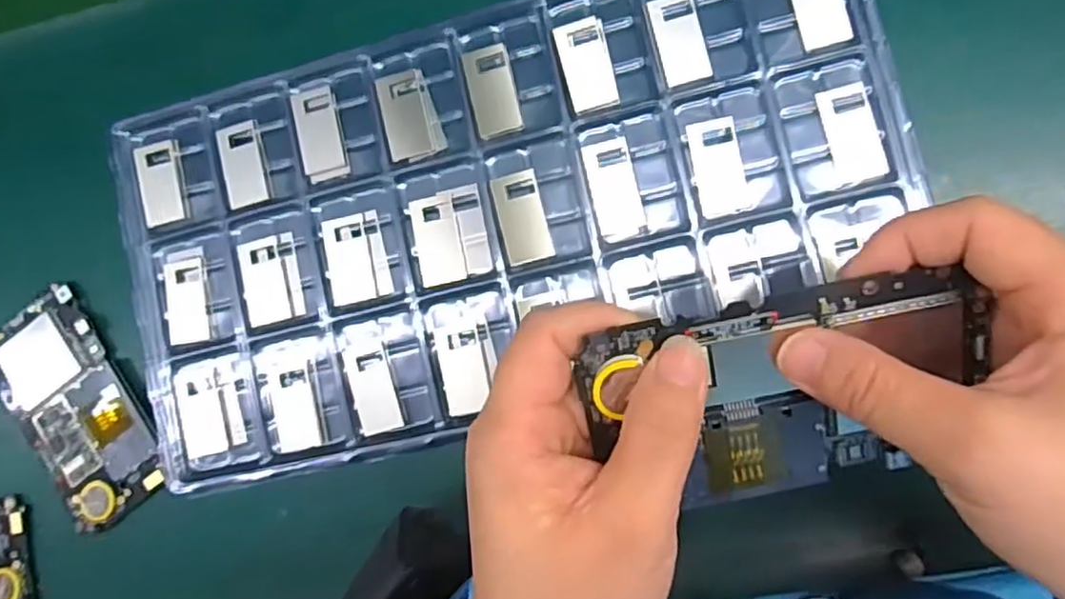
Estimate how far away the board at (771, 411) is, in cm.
21.0
